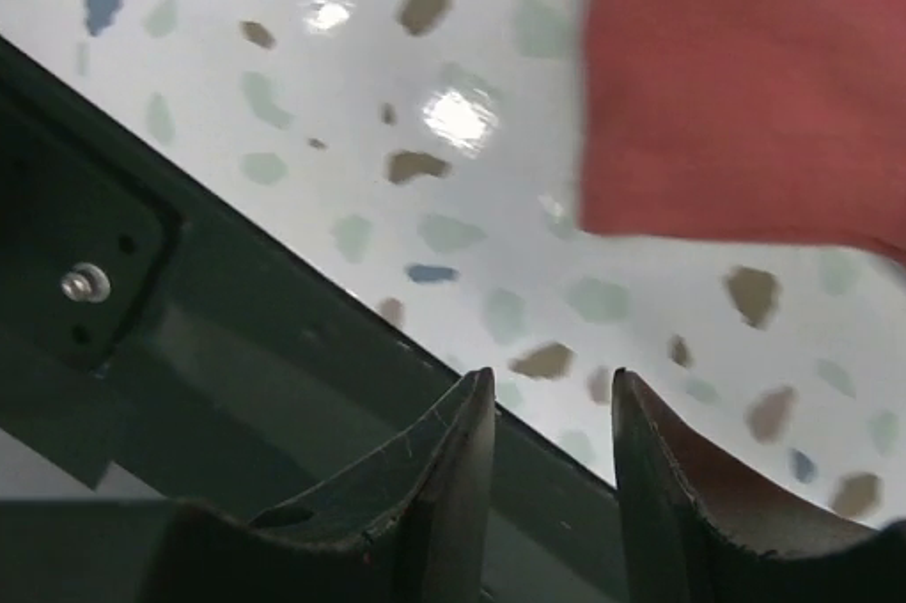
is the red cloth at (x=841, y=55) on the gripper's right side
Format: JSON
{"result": true}
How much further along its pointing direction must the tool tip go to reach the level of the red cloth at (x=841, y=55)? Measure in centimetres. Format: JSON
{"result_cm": 8.3}
